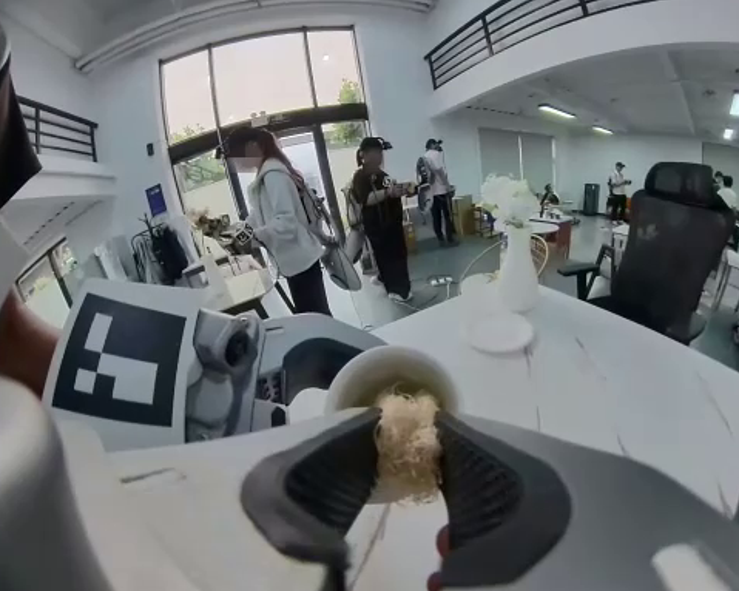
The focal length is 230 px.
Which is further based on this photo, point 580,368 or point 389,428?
point 580,368

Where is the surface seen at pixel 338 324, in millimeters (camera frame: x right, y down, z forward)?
(-23, 21, 170)

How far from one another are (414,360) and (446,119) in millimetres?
5070

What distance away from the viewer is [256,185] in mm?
1169

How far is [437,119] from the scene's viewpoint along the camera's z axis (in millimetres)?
3611

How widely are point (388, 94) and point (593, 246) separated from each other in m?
4.479

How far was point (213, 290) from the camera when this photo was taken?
1302mm

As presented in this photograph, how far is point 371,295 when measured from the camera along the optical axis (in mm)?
2705

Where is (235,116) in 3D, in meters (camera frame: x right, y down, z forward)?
(-2.304, -2.868, 3.095)

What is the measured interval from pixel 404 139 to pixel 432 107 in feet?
2.771

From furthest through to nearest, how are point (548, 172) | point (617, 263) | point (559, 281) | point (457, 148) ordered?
1. point (548, 172)
2. point (457, 148)
3. point (559, 281)
4. point (617, 263)

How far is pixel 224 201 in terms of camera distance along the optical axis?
3.601m

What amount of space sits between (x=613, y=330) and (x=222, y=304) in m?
1.496

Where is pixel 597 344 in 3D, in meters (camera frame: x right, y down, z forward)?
(0.431, 0.097, 0.311)

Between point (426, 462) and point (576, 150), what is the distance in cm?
763.1

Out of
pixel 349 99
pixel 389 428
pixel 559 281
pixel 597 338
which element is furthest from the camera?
pixel 349 99

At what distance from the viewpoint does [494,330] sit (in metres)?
0.443

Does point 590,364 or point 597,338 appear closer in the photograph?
point 590,364

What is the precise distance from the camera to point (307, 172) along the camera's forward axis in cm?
376.1

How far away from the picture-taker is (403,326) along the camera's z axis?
552 mm

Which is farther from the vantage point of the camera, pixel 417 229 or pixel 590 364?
pixel 417 229

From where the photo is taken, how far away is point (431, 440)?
0.088m

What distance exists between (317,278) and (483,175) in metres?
4.610
